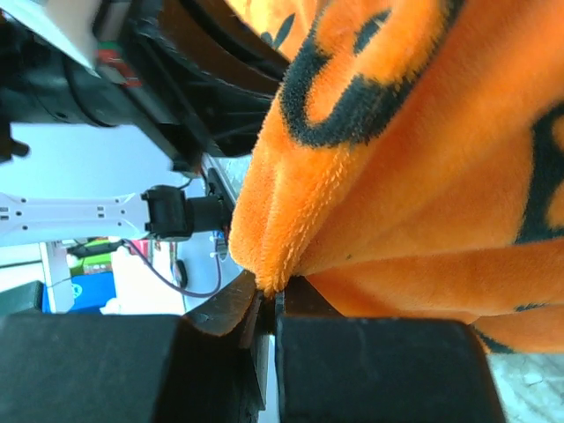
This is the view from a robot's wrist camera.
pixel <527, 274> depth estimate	132 millimetres.
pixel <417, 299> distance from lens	136 millimetres.
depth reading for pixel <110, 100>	176 millimetres.
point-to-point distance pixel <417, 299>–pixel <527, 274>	42 millimetres.
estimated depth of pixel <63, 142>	721 millimetres.
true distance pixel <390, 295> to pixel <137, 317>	117 millimetres.
